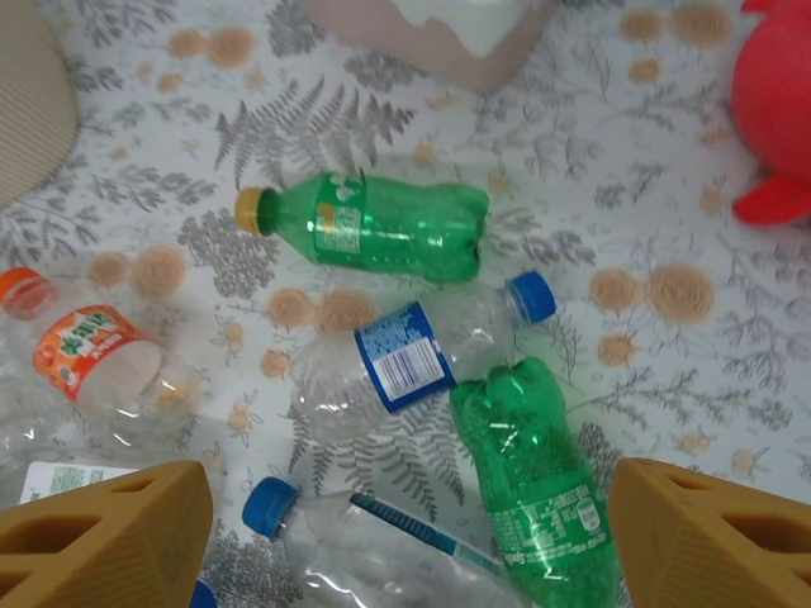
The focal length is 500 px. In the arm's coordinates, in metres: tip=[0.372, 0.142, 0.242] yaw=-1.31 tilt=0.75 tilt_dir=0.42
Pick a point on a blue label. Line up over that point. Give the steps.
Blue label: pixel (418, 356)
Spot straight below the gripper: (461, 456)
Gap right in the picture ≈ -0.019 m
Gap up in the picture ≈ 0.054 m
Picture right, in the arm's axes = (cos(yaw), sin(yaw)) = (cos(-1.31), sin(-1.31)) = (0.258, -0.966)
Picture up, in the arm's axes = (-sin(yaw), cos(yaw)) = (0.966, 0.258)
Move = gap right × picture right + gap up × picture up = -0.019 × (0.258, -0.966) + 0.054 × (0.966, 0.258) = (0.047, 0.032) m
Target = tip + move = (0.372, 0.142) + (0.047, 0.032) = (0.419, 0.174) m
Distance to move = √(0.047² + 0.032²) = 0.057 m
Lined up to begin with (within 0.02 m)? 0.057 ≥ 0.02, so no
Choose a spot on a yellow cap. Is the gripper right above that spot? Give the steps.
Yellow cap: pixel (249, 210)
Spot straight below the gripper: (461, 456)
Gap right in the picture ≈ -0.127 m
Gap up in the picture ≈ 0.151 m
Picture right, in the arm's axes = (cos(yaw), sin(yaw)) = (cos(-1.31), sin(-1.31)) = (0.258, -0.966)
Picture up, in the arm's axes = (-sin(yaw), cos(yaw)) = (0.966, 0.258)
Move = gap right × picture right + gap up × picture up = -0.127 × (0.258, -0.966) + 0.151 × (0.966, 0.258) = (0.113, 0.162) m
Target = tip + move = (0.372, 0.142) + (0.113, 0.162) = (0.485, 0.304) m
Distance to move = √(0.113² + 0.162²) = 0.198 m
Lined up (within 0.02 m)? 0.198 ≥ 0.02, so no
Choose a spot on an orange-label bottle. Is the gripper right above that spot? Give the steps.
Orange-label bottle: pixel (95, 356)
Spot straight below the gripper: (461, 456)
Gap right in the picture ≈ -0.209 m
Gap up in the picture ≈ 0.057 m
Picture right, in the arm's axes = (cos(yaw), sin(yaw)) = (cos(-1.31), sin(-1.31)) = (0.258, -0.966)
Picture up, in the arm's axes = (-sin(yaw), cos(yaw)) = (0.966, 0.258)
Move = gap right × picture right + gap up × picture up = -0.209 × (0.258, -0.966) + 0.057 × (0.966, 0.258) = (0.001, 0.217) m
Target = tip + move = (0.372, 0.142) + (0.001, 0.217) = (0.373, 0.359) m
Distance to move = √(0.001² + 0.217²) = 0.217 m
Lined up (within 0.02 m)? 0.217 ≥ 0.02, so no
